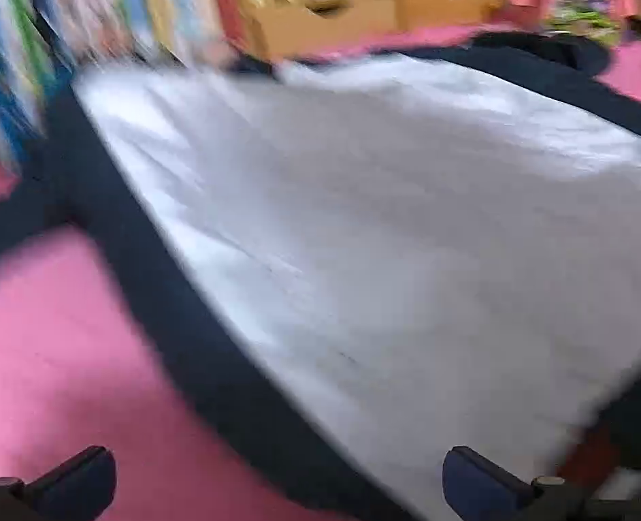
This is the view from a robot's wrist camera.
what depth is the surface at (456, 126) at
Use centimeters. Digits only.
39.3
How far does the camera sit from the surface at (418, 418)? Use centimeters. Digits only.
18.6
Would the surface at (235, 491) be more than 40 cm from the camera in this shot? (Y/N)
N
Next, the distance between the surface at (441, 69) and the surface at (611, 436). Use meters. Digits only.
0.431
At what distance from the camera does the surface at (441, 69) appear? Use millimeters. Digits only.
504
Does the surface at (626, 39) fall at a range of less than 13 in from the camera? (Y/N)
N
